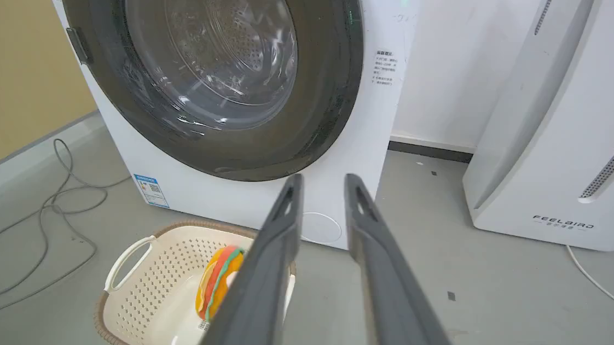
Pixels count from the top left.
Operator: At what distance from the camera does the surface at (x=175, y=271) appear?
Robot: 60.3 cm
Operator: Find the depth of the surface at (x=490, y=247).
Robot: 69.6 cm
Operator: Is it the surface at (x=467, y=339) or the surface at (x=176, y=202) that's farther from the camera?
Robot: the surface at (x=176, y=202)
